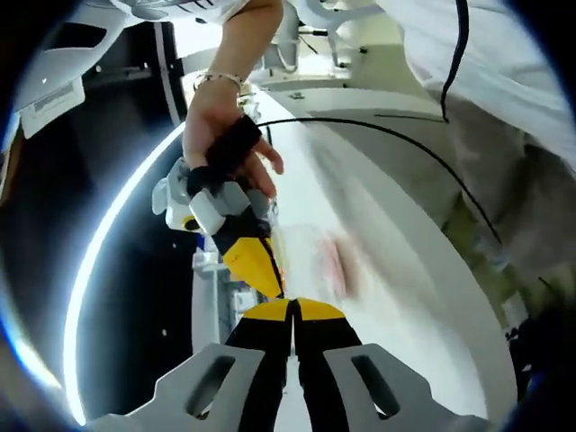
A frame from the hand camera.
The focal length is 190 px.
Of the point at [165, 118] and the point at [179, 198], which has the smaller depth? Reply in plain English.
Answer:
In the depth comparison of the point at [165, 118] and the point at [179, 198], the closer one is the point at [179, 198].
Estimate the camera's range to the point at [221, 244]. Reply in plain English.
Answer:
The point at [221, 244] is at a depth of 0.12 m.
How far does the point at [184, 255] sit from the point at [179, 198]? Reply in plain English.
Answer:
The 3D distance between the point at [179, 198] and the point at [184, 255] comes to 3.82 m.
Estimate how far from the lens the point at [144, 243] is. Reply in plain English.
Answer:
The estimated depth of the point at [144, 243] from the camera is 2.23 m.
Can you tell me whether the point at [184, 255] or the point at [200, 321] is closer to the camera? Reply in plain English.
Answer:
Of the point at [184, 255] and the point at [200, 321], the camera is closer to the point at [200, 321].
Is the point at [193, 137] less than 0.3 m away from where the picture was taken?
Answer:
Yes.
